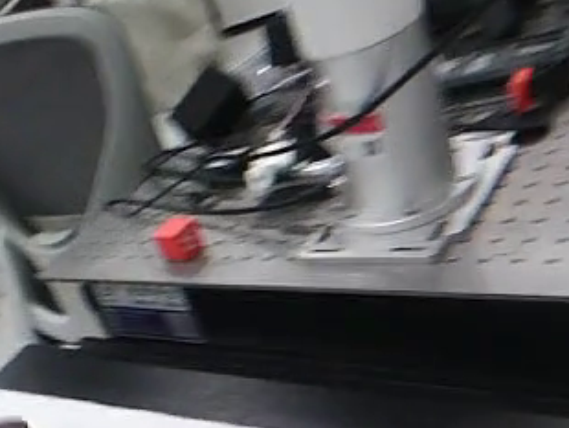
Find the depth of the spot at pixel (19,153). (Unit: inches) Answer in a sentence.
The distance between the camera and the spot at pixel (19,153) comes out to 50.8 inches.
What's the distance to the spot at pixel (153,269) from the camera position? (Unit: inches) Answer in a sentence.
The spot at pixel (153,269) appears at a camera distance of 33.4 inches.
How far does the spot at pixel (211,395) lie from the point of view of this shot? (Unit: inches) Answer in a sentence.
The distance between the camera and the spot at pixel (211,395) comes out to 29.1 inches.
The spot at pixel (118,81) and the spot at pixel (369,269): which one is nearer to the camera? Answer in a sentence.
Comparing the spot at pixel (118,81) with the spot at pixel (369,269), the nearer to the camera is the spot at pixel (369,269).
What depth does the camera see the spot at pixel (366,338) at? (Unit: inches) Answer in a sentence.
The estimated depth of the spot at pixel (366,338) from the camera is 28.2 inches.
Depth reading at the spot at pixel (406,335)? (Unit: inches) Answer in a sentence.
The camera sees the spot at pixel (406,335) at a depth of 27.2 inches.
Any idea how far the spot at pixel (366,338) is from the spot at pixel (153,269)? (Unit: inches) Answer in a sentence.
Measured in 3D, the distance from the spot at pixel (366,338) to the spot at pixel (153,269) is 9.3 inches.
